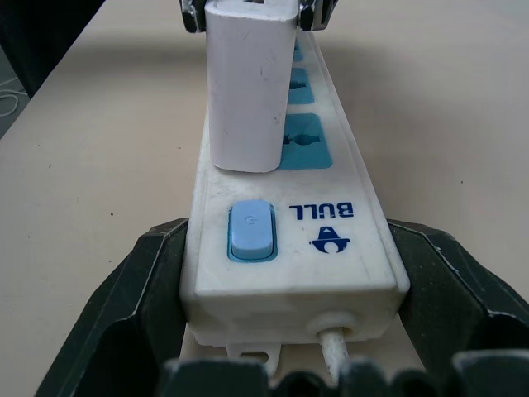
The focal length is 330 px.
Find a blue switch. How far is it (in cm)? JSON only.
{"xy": [250, 229], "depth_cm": 8.3}
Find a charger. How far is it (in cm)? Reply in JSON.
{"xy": [249, 91], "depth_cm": 8.6}
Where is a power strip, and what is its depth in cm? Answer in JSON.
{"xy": [290, 279], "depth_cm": 7.6}
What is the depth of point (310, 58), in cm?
16.5
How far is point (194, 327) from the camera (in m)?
0.083
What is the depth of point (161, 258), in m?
0.071
